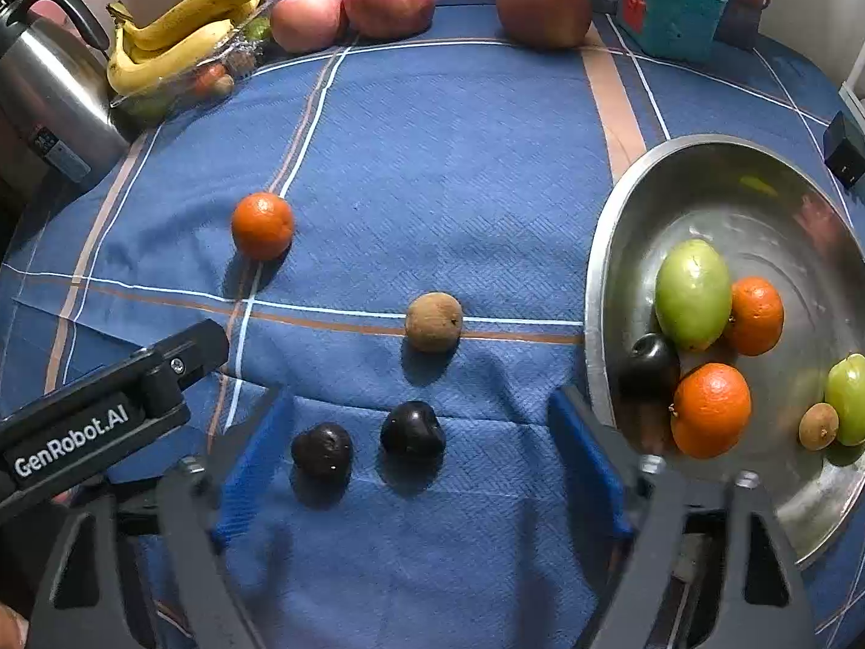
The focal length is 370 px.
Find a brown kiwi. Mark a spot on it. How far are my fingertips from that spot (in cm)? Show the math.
Where the fingertips would meet: pixel (420, 391), depth ~ 12.9 cm
Brown kiwi: pixel (433, 322), depth ~ 14.9 cm
Ahead = object depth - fingertip depth = 14.9 - 12.9 = 2.0 cm
Right of the fingertips ~ 0.5 cm
Down from the fingertips ~ -2.3 cm
Distance = sqrt(ahead**2 + right**2 + down**2) = sqrt(2.0**2 + 0.5**2 + (-2.3)**2) = 3.1 cm
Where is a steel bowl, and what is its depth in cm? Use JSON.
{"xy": [608, 249], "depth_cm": 13.4}
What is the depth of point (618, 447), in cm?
7.9
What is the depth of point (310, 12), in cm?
24.4
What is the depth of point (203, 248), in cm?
21.3
